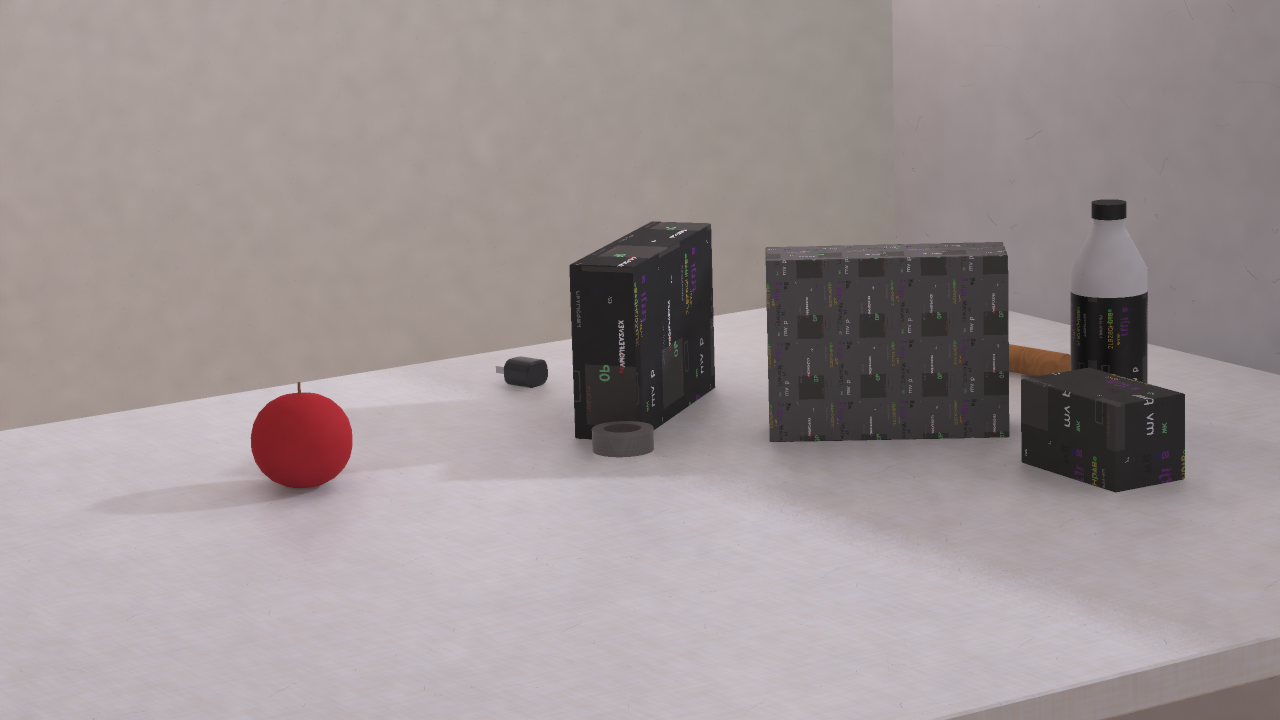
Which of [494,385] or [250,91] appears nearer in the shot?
[494,385]

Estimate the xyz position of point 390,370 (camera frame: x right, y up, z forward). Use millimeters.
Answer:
(-236, -10, 3280)

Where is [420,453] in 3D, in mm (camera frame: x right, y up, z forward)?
(-187, -80, 2952)

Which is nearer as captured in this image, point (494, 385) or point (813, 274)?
point (813, 274)

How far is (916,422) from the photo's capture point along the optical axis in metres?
2.946

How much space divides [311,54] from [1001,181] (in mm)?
2339

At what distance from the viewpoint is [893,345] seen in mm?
2932

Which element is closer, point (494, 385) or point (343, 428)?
point (343, 428)

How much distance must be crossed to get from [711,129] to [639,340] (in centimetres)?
319.8

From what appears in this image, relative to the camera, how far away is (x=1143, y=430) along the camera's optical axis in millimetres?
2758

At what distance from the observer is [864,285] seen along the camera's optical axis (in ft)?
9.586

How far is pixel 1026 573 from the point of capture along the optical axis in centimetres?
253.5

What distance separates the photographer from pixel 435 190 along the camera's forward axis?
5.782 m

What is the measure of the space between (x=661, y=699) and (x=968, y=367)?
0.749 m

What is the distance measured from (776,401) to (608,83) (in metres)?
3.076

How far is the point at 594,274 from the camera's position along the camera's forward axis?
116.12 inches

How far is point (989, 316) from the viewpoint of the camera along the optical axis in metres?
2.924
